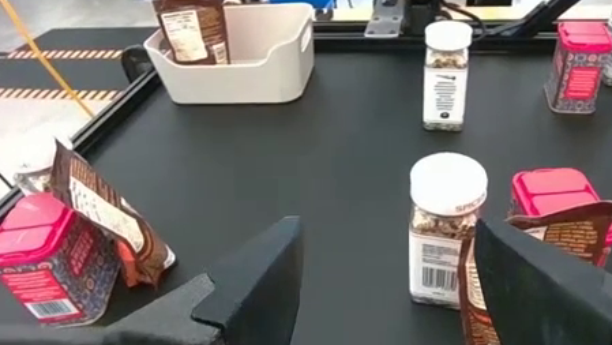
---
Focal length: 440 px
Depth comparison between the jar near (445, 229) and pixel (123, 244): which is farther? pixel (123, 244)
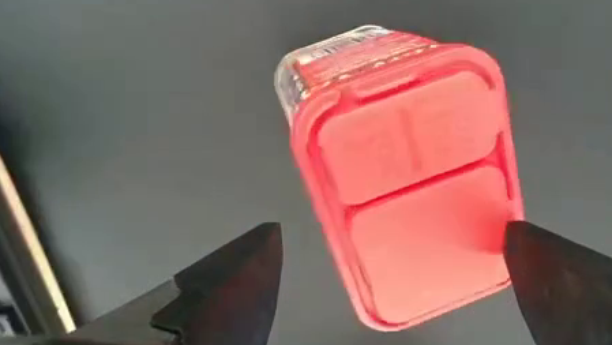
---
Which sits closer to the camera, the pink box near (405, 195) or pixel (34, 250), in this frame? pink box near (405, 195)
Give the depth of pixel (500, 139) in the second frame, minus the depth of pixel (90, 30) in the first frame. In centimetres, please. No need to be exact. -346
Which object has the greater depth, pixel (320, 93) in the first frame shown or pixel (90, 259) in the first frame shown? pixel (320, 93) in the first frame shown
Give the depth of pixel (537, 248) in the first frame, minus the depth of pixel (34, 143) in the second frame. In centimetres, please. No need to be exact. -13
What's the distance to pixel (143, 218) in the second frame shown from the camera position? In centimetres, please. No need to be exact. 22
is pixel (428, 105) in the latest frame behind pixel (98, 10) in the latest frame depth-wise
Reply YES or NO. NO
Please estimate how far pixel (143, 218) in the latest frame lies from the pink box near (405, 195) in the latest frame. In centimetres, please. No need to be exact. 16
